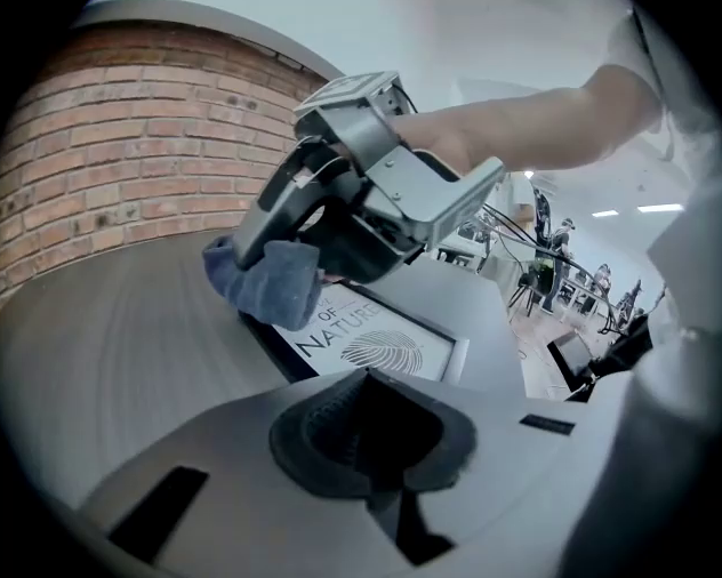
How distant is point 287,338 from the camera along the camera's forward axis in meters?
0.14

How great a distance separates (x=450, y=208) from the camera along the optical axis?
9.2 cm

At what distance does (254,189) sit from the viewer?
1.688 feet

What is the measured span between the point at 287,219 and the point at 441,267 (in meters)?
0.47

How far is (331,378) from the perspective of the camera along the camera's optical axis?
0.07m

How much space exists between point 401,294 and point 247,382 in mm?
234

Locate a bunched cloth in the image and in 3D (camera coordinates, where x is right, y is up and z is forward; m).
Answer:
(275, 282), at (-0.060, 0.004, 0.115)

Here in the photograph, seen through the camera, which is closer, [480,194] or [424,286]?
[480,194]

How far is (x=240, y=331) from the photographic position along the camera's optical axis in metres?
0.14

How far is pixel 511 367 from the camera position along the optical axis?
153mm

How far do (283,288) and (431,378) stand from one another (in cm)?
13.6

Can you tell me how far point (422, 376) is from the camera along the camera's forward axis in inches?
5.11

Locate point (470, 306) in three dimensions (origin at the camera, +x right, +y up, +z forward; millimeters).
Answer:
(195, -32, 278)

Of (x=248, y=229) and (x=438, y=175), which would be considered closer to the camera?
(x=438, y=175)

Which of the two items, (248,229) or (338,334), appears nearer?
(248,229)

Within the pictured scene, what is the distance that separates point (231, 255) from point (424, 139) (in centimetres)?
18.3

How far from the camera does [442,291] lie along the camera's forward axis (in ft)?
1.04

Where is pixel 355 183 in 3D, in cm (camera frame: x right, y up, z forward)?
(-0.4, 8.3, 12.3)
